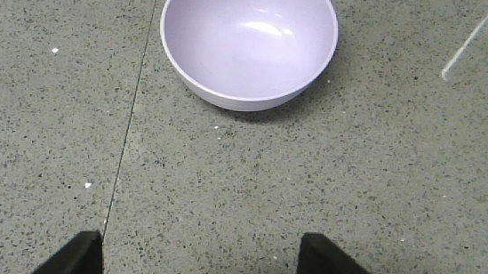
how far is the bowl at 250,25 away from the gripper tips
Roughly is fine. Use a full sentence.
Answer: The bowl at 250,25 is located 30 centimeters from the end effector's fingertips.
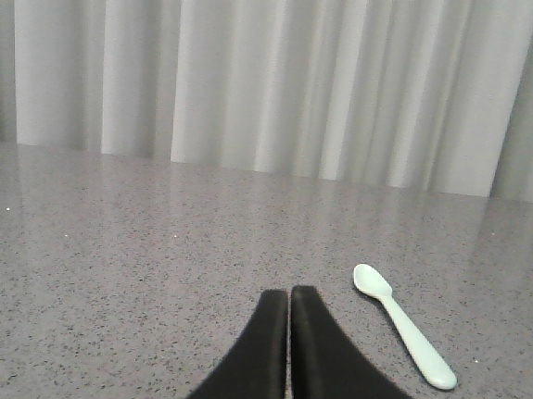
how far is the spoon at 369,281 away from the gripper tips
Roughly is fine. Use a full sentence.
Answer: The spoon at 369,281 is located 31 centimeters from the end effector's fingertips.
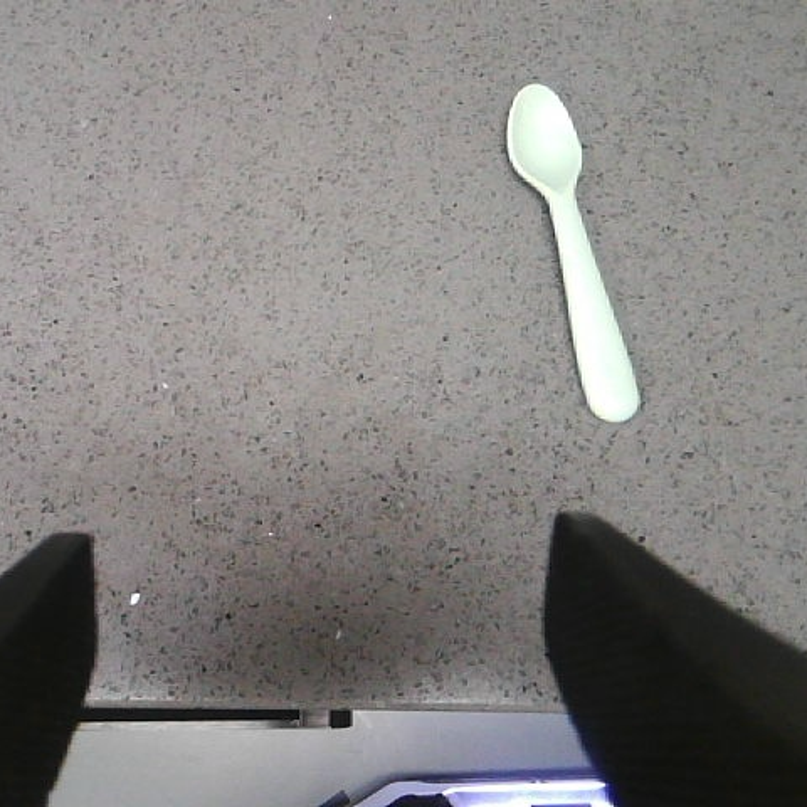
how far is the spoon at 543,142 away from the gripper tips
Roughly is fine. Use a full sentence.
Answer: The spoon at 543,142 is located 30 centimeters from the end effector's fingertips.
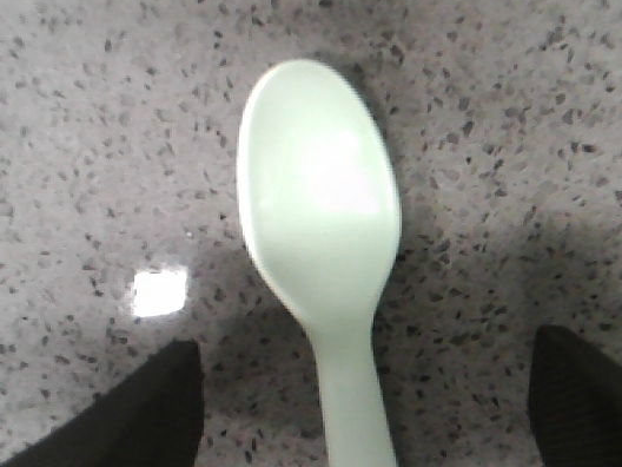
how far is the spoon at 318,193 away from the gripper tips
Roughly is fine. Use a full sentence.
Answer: The spoon at 318,193 is located 4 centimeters from the end effector's fingertips.
